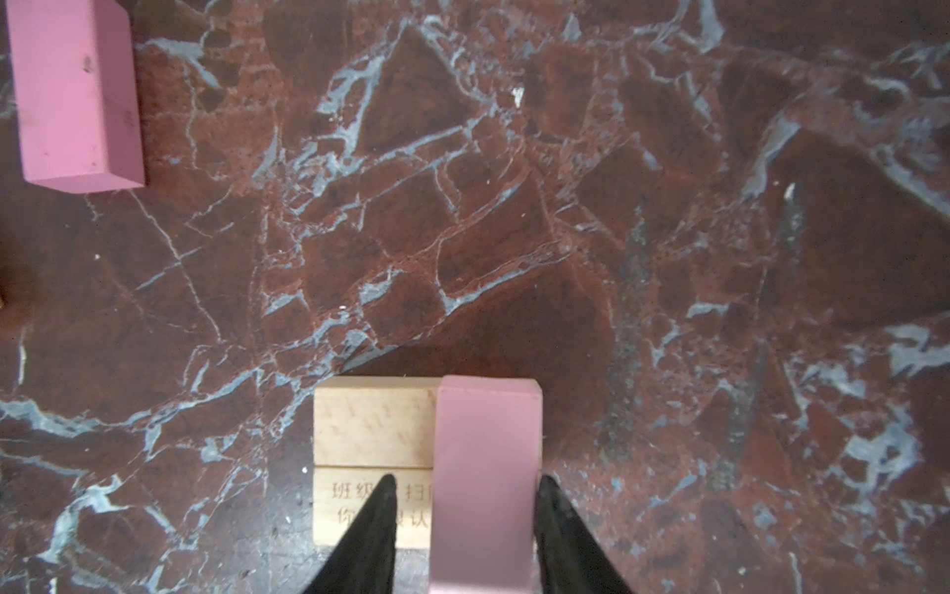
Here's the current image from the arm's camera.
Measured from the fingertips, the pink block at [485, 478] is 9 millimeters away.
